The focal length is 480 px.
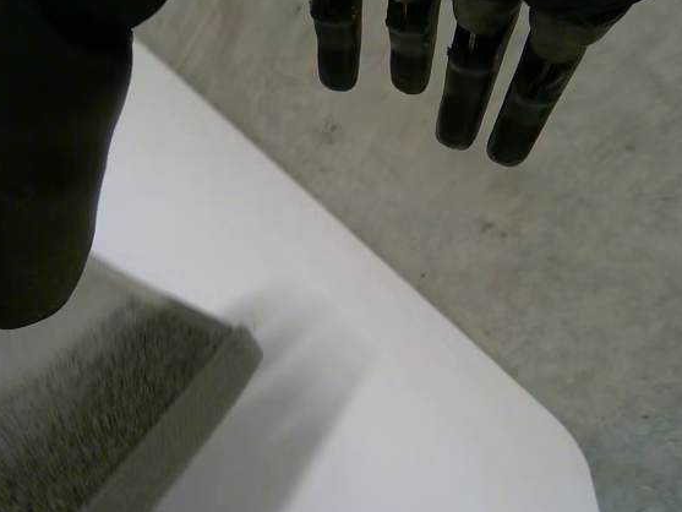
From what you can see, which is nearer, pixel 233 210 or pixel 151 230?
pixel 151 230

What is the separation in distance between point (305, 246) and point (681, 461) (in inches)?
17.79

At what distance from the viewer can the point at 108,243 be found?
30.3cm

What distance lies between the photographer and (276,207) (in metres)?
0.496

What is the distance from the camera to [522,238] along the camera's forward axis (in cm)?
51.5

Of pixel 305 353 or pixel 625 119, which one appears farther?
pixel 625 119

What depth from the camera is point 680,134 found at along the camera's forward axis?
1.481 feet

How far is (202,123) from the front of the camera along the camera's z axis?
0.537 m

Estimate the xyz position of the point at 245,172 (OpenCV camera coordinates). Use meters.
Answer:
(-0.103, -0.090, 0.515)

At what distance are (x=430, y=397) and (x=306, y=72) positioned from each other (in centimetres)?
37.5

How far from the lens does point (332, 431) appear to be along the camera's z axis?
28.0 cm

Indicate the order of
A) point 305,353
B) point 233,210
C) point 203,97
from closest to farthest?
point 305,353
point 233,210
point 203,97

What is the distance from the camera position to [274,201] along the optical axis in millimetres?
506

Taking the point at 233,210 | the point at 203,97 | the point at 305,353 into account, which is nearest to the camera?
the point at 305,353

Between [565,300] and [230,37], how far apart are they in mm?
479

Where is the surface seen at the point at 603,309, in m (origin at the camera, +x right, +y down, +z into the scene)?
(0.269, 0.055, 0.505)

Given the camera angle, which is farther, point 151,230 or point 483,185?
point 483,185

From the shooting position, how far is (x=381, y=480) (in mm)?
273

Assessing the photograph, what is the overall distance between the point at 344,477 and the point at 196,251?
0.191 metres

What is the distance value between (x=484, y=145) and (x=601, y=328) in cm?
22.6

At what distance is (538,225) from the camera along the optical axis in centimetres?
50.8

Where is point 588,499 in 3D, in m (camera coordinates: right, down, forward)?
(0.226, 0.222, 0.443)

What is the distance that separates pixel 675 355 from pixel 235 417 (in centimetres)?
46.2
